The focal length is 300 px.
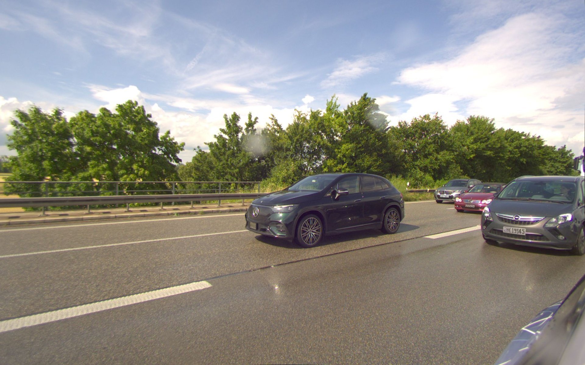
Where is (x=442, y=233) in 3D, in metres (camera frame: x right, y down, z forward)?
(4.19, 1.44, 8.23)

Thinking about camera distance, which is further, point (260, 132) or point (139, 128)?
point (260, 132)

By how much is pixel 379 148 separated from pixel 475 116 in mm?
19890

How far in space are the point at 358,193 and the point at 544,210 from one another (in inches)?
150

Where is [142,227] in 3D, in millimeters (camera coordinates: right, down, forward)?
(-4337, 1392, 8962)

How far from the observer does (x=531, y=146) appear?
151 ft

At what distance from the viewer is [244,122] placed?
24.0 m

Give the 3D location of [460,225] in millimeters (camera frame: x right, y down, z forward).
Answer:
(5599, 1444, 9838)

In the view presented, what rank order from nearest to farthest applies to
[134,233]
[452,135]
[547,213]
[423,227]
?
[547,213]
[134,233]
[423,227]
[452,135]

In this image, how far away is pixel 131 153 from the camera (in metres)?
20.3

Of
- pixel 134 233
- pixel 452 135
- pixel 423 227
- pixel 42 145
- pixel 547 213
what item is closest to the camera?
pixel 547 213

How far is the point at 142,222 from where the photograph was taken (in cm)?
1008

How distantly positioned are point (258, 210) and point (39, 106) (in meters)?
16.2

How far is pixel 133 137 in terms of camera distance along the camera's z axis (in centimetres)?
1853

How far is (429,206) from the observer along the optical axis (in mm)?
16253

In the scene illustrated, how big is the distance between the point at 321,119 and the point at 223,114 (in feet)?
25.8

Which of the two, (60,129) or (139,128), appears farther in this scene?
(139,128)

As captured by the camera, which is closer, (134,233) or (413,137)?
(134,233)

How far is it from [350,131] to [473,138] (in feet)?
68.0

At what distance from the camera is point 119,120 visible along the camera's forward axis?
808 inches

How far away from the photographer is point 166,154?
23.6 metres

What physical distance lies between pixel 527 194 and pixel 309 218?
646 cm

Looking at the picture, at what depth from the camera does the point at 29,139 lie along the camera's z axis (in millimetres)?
16104
